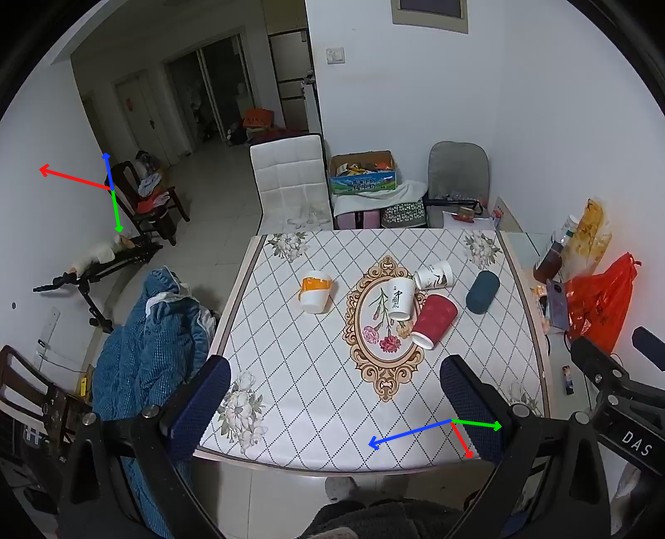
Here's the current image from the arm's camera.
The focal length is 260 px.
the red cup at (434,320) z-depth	21.5 inches.
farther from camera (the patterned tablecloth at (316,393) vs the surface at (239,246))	The surface at (239,246).
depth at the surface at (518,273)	26.7 inches.
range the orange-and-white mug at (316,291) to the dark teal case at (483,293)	17.0 inches.
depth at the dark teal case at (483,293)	22.9 inches.
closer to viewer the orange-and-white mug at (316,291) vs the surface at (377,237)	The orange-and-white mug at (316,291).
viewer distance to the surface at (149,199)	73.0 inches.
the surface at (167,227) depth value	84.6 inches.
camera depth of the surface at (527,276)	26.4 inches.
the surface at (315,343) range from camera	24.3 inches.
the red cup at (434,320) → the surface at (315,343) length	11.4 inches.
